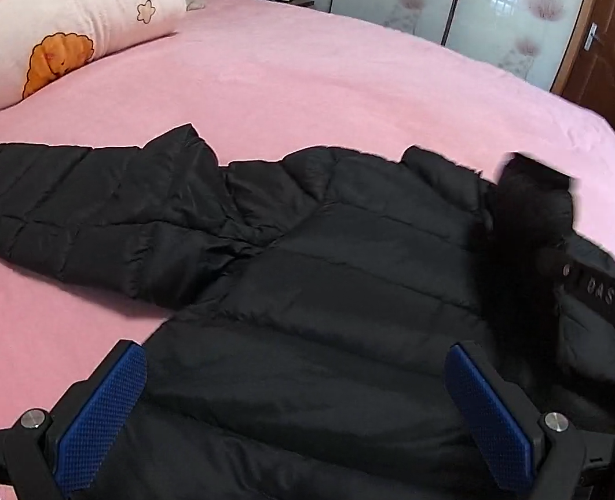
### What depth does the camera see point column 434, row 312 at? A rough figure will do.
The camera is 0.24 metres from point column 434, row 312.

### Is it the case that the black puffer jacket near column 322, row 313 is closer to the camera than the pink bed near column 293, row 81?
yes

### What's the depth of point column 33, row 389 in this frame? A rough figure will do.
0.18 metres, roughly.

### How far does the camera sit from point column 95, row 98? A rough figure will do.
0.48 metres from the camera.

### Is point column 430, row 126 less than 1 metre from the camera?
yes

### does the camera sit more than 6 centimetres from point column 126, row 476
yes

